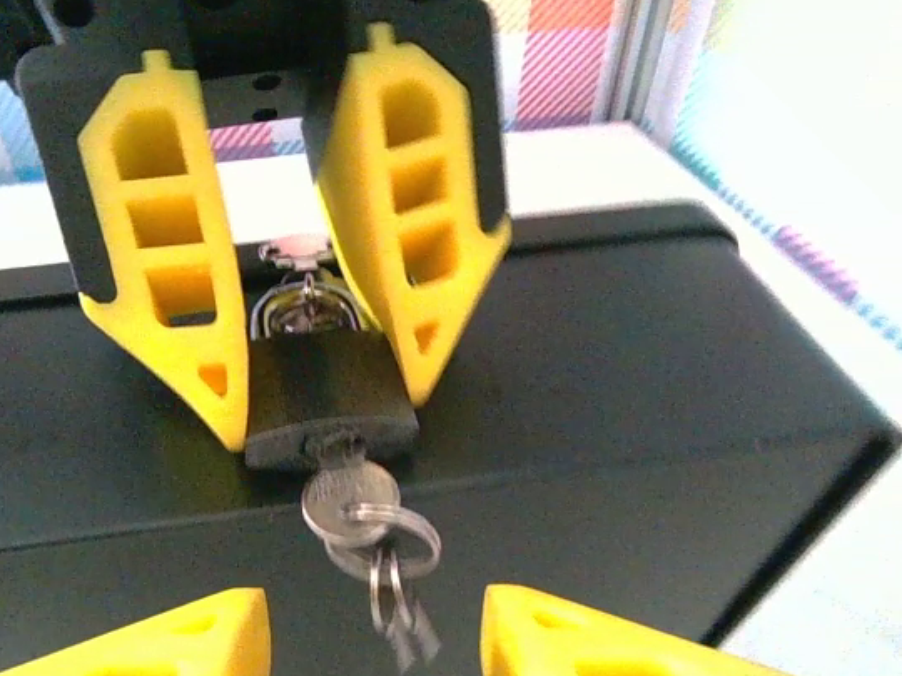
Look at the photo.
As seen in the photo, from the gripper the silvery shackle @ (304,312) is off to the left.
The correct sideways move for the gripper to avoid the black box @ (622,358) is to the left.
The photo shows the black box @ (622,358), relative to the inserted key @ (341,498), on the right.
